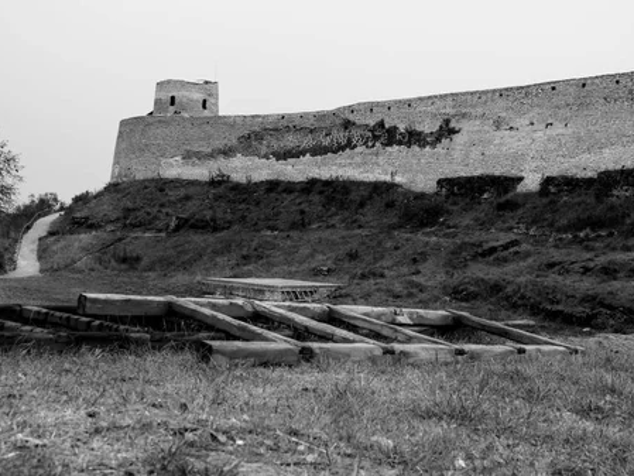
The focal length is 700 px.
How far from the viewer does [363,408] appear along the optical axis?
489cm

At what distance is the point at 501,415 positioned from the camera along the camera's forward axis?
502 cm

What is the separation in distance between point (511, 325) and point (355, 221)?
66.1ft

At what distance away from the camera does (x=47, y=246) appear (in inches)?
1546

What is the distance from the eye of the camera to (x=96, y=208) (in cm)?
4298

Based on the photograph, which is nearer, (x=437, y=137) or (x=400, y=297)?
(x=400, y=297)

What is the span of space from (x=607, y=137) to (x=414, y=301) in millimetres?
12820

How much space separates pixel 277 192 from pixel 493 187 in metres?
12.5

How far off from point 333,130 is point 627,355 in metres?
29.1

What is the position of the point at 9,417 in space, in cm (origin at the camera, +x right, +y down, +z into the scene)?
(-168, 98, 386)

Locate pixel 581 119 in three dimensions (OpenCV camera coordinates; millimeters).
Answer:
(10648, -4783, 28077)

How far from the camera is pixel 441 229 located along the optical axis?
28555mm

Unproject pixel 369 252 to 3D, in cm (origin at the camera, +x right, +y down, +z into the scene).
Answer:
(205, 55, 2751)

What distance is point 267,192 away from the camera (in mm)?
38347

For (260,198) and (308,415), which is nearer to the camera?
(308,415)

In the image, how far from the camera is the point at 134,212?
40.6 m

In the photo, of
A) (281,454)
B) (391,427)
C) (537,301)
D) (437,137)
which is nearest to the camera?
(281,454)

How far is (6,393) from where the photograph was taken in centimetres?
448

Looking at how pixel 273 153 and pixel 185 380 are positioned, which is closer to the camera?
pixel 185 380

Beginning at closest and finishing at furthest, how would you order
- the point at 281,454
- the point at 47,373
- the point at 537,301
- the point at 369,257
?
the point at 281,454
the point at 47,373
the point at 537,301
the point at 369,257

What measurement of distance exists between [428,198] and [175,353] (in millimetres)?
25866

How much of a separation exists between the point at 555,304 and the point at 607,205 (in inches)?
337

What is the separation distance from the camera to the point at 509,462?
13.2ft
